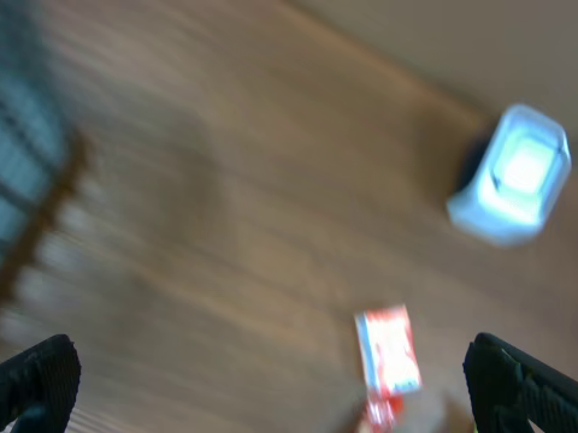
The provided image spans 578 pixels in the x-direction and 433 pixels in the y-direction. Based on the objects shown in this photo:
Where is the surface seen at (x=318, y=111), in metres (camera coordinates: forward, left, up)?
(0.475, -0.035, 0.127)

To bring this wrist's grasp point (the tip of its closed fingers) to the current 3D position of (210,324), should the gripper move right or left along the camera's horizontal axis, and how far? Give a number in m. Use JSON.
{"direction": "left", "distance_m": 0.074}

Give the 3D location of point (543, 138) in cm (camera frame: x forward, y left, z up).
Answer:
(44.7, -28.6, 8.7)

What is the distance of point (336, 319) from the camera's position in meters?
0.42

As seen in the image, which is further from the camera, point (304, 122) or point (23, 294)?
point (304, 122)

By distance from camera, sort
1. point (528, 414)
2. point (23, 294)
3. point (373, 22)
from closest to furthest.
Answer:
point (528, 414)
point (23, 294)
point (373, 22)

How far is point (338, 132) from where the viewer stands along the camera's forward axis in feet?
1.56

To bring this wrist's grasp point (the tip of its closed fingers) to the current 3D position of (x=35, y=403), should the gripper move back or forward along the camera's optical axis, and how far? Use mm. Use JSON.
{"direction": "back", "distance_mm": 17}

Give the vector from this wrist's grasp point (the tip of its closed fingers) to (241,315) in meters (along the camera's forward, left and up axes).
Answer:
(0.300, 0.044, -0.067)

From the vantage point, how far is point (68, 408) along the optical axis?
0.295ft

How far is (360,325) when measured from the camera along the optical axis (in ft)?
1.36

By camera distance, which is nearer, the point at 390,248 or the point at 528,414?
the point at 528,414

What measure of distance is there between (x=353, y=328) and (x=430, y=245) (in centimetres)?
14.2

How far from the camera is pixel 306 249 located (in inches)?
16.96

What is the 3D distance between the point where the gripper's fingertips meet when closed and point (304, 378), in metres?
0.33

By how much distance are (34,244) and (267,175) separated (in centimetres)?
24.1

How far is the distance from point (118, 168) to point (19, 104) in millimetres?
140

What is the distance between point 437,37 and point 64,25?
0.42 meters

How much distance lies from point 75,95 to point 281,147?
22.5cm

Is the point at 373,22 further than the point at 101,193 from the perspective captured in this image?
Yes

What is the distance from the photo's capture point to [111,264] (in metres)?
0.37

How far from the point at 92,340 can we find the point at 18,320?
6.6cm

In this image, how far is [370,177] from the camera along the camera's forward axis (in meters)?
0.47

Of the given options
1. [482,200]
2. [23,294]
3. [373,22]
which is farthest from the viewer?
[373,22]

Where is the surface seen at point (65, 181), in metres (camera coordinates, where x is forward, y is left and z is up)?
(0.376, 0.220, 0.035)

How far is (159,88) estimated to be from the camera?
425mm

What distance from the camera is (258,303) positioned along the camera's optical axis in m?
0.40
